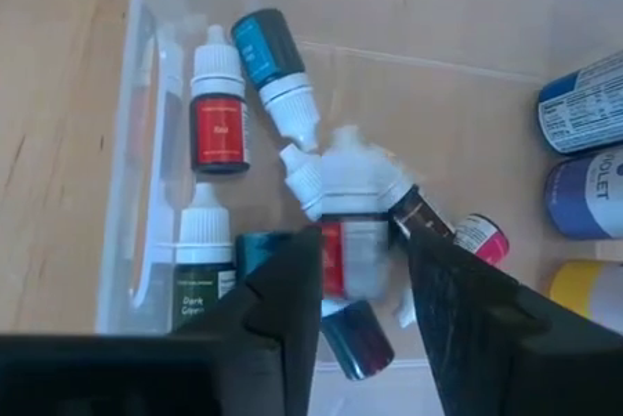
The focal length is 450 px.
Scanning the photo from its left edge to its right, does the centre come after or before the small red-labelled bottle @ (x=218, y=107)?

After.

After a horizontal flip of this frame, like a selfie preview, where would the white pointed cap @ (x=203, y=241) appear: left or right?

Right.

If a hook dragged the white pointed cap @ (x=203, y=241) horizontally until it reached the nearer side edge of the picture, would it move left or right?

Left.

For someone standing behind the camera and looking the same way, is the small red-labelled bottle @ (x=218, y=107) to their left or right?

Left.

